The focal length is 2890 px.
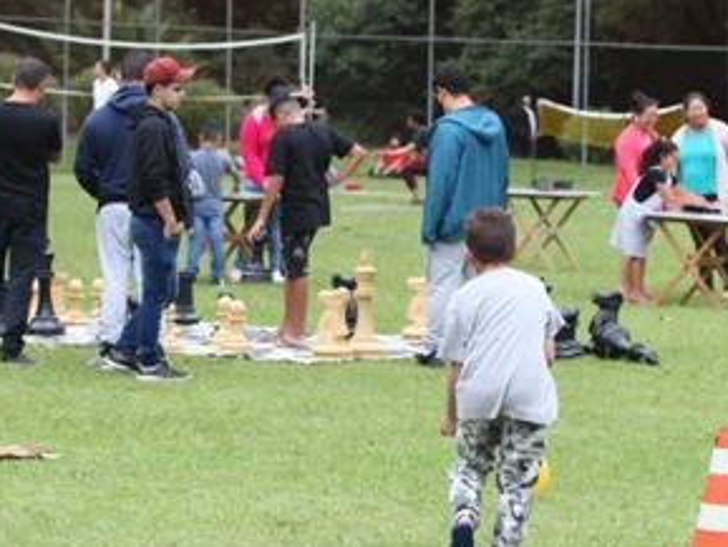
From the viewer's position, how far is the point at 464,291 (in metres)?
10.7

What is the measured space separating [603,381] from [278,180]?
336 centimetres

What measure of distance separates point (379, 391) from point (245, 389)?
823 millimetres

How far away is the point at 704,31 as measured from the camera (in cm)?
5399

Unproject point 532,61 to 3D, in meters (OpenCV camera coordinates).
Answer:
(3.12, -3.91, 53.32)

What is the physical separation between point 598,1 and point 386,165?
950 cm

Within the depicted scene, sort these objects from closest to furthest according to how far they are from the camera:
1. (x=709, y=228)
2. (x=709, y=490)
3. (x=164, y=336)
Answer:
(x=709, y=490)
(x=164, y=336)
(x=709, y=228)

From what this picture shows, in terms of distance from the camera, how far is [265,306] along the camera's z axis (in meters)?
23.6

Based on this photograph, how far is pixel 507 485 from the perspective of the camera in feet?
35.3

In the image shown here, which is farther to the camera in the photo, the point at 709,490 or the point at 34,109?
the point at 34,109

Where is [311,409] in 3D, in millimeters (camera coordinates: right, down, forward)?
(-307, 790, 16788)

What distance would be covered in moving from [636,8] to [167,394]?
37398mm

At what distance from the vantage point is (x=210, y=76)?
160 ft

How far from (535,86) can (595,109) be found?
164 cm

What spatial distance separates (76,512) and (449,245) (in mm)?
5969

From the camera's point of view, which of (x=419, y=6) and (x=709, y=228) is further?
(x=419, y=6)

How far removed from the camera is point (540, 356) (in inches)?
418

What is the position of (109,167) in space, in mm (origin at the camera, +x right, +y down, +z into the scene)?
(-1621, -675, 18467)

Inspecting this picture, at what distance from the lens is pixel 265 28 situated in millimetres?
49630

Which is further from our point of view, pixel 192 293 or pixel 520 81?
pixel 520 81

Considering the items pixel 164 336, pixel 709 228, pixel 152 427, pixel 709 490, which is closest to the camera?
pixel 709 490

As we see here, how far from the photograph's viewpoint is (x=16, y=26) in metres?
45.6

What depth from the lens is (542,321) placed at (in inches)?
420
